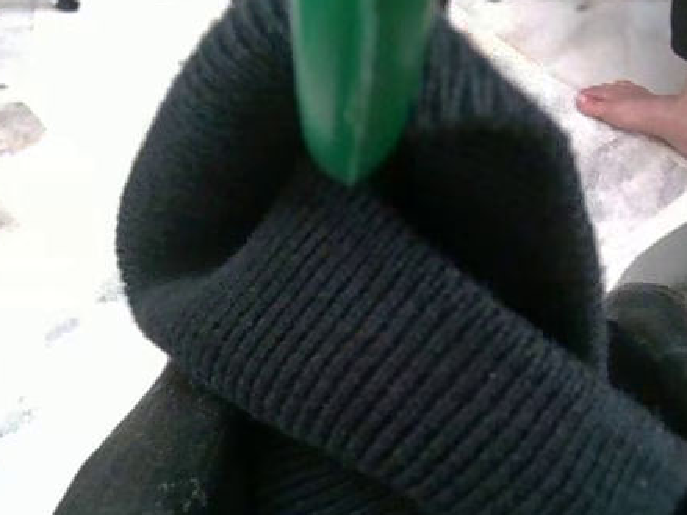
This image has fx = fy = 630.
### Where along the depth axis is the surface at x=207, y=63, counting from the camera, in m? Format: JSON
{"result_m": 0.060}

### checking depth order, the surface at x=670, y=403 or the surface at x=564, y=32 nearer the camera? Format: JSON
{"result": "surface at x=670, y=403"}

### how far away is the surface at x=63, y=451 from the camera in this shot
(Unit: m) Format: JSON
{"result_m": 0.805}

